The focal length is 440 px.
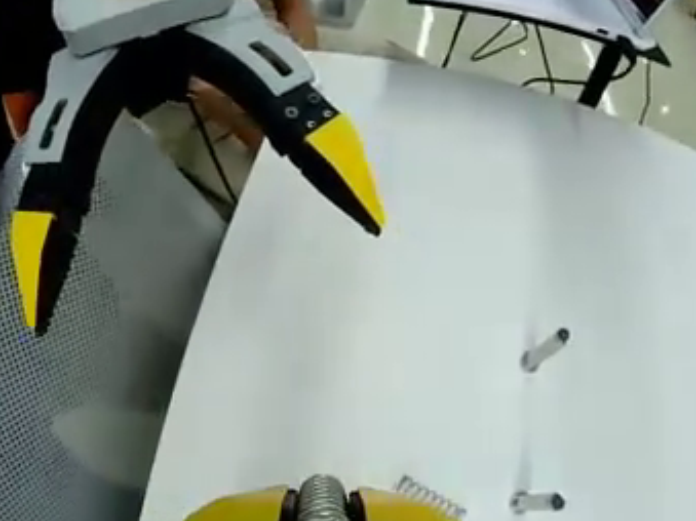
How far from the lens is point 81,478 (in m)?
0.246

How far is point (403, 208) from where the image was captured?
0.380 metres

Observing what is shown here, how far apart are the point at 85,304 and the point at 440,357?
0.843ft

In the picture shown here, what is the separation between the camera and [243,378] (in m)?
0.296

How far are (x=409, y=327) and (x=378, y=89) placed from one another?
285mm

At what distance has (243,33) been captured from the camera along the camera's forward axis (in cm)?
17.4

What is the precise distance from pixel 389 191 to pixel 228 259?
15.3 centimetres

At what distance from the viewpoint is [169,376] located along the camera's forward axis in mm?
324

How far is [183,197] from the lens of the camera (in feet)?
1.066

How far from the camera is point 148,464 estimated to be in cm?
30.6

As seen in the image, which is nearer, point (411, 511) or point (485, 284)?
point (411, 511)

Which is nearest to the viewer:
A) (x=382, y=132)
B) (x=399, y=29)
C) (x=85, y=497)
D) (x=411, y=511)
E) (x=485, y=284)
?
(x=411, y=511)

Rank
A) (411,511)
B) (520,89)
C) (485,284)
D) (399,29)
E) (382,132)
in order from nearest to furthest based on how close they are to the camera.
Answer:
1. (411,511)
2. (485,284)
3. (382,132)
4. (520,89)
5. (399,29)

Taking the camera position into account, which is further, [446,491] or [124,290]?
[124,290]

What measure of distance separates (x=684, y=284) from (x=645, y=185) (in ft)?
0.422

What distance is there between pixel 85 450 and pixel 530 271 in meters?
0.386

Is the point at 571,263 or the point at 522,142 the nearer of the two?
the point at 571,263

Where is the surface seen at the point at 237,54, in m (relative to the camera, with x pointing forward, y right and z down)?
(0.169, -0.046, -0.091)

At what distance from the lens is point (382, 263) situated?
350 mm

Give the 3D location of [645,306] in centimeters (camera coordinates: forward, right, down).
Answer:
(34.2, 28.4, 3.6)

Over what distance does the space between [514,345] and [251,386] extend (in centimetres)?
20.2

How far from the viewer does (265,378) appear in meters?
0.297

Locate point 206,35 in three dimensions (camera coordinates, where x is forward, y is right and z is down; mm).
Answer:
(169, -61, -102)
